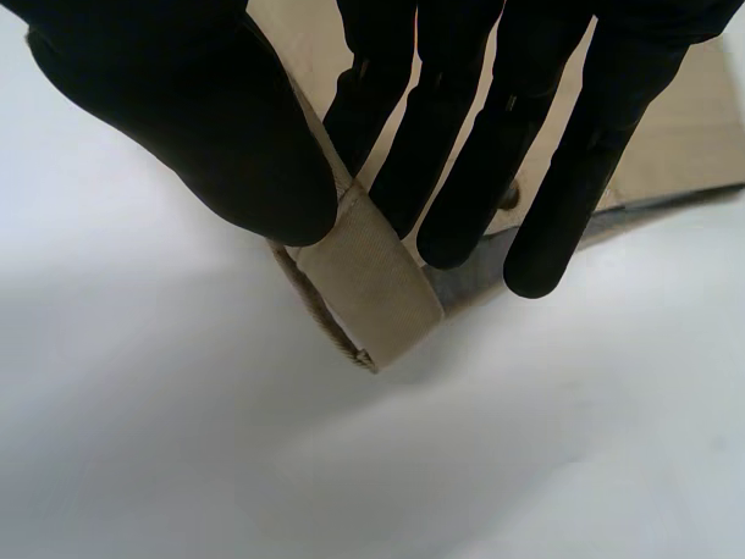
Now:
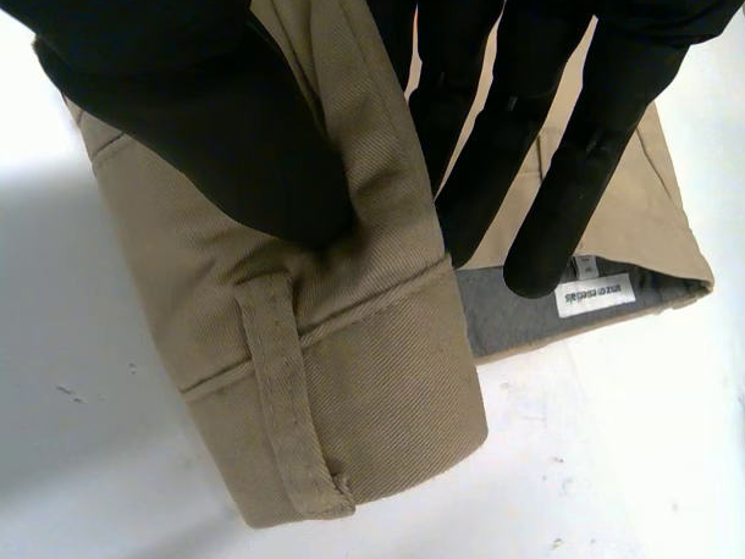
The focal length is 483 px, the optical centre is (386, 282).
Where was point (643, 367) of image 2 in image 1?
[671, 308]
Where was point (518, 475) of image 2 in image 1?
[528, 394]
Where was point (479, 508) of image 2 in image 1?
[487, 418]
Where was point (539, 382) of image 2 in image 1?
[548, 315]
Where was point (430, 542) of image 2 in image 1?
[439, 441]
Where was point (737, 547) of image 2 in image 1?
out of view
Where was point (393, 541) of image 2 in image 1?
[403, 435]
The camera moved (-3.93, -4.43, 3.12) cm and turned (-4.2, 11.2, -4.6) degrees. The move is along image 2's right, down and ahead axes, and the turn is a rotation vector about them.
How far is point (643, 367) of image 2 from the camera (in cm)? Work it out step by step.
In image 1: (671, 308)
Lens distortion: small
Without the rotation = (671, 308) rotated by (4.2, -11.2, 4.6) degrees = (554, 289)
Parallax in x = 554 − 643 = -89 px
Pixels from centre = 554 − 386 = 168 px
Depth = (focal length × move right − pixels from centre × move ahead) ÷ parallax = (483 × (-3.93) − 168 × 3.12) ÷ (-89) = (-1898.19 − 524.16) ÷ (-89) = -2422.35 ÷ (-89) = 27.2 cm
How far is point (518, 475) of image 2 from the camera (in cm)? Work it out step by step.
In image 1: (528, 394)
Lens distortion: small
Without the rotation = (528, 394) rotated by (4.2, -11.2, 4.6) degrees = (421, 361)
Parallax in y = 361 − 475 = -114 px
Pixels from centre = 361 − 282 = 79 px
Depth = (focal length × move down − pixels from centre × move ahead) ÷ parallax = (483 × (-4.43) − 79 × 3.12) ÷ (-114) = (-2139.69 − 246.48) ÷ (-114) = -2386.17 ÷ (-114) = 20.9 cm
